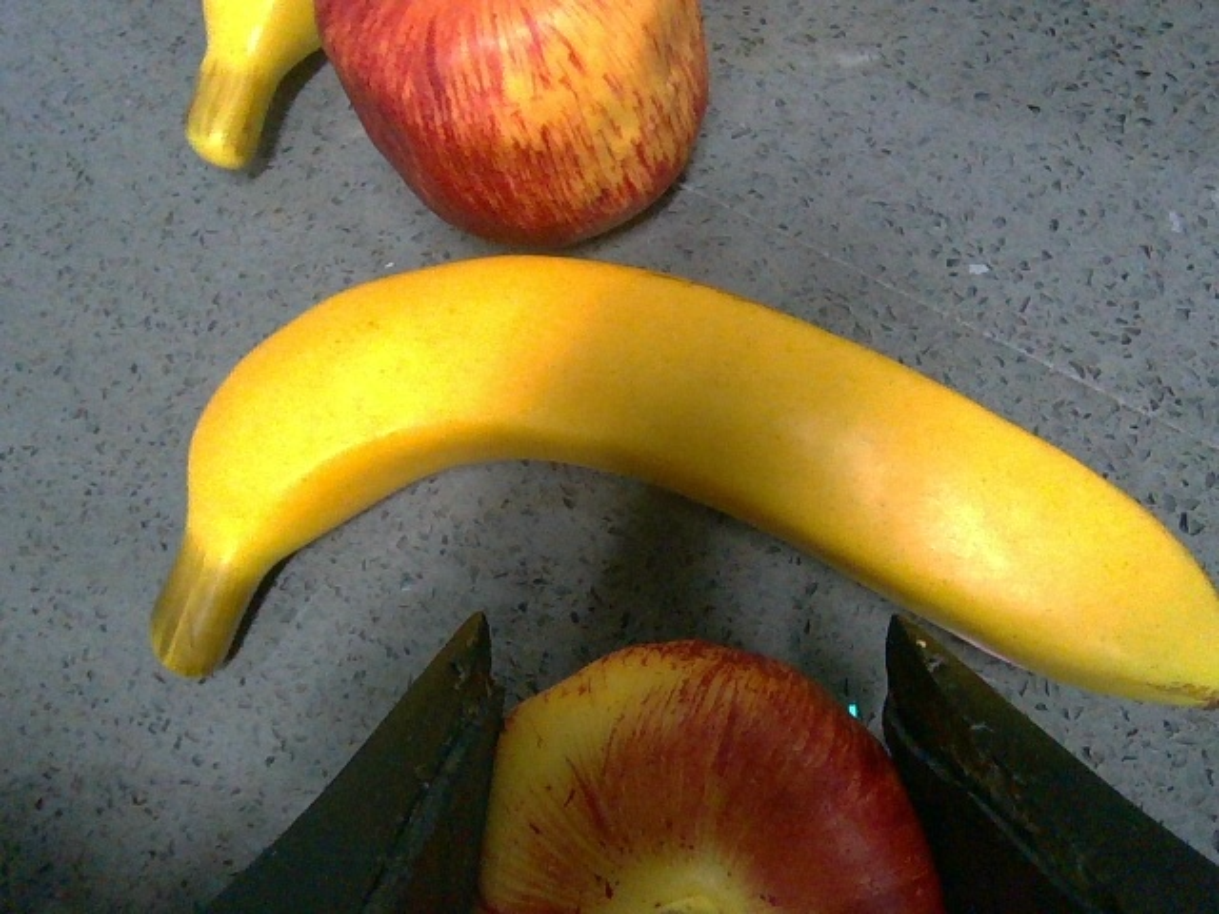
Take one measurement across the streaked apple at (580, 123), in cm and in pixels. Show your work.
Physical span ≈ 6.4 cm
Opposite edges: (362, 123), (699, 123)
Apparent span = 699 - 362 = 337 px
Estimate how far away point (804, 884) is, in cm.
7.5
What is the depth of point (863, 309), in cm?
16.0
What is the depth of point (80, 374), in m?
0.190
